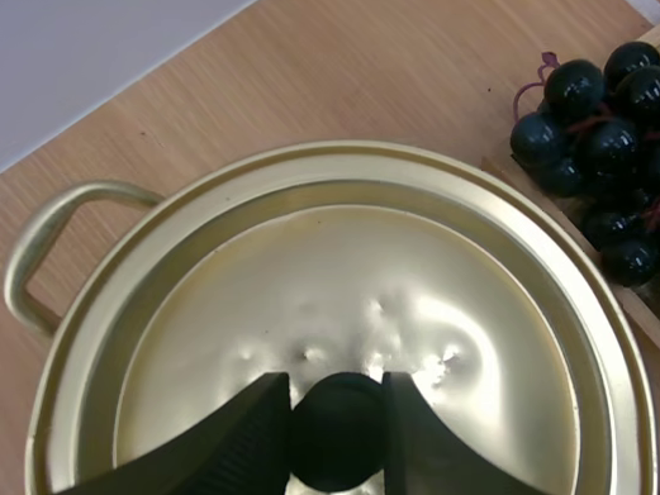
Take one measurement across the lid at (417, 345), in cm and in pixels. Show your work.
Actual size ≈ 16.8 cm
Edge pixels: (73, 302), (644, 374)
Size in pixels = sqrt((644 - 73)^2 + (374 - 302)^2) = 576 px
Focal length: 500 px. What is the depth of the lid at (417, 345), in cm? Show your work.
Distance from the camera = focal length * actual size / size in pixels = 500 * 16.8 / 576 = 14.6 cm
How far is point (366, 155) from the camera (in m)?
0.155
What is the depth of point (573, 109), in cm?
17.5
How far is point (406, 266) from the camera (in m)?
0.151
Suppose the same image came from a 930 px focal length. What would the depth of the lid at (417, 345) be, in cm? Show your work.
Distance from the camera = focal length * actual size / size in pixels = 930 * 16.8 / 576 = 27.1 cm
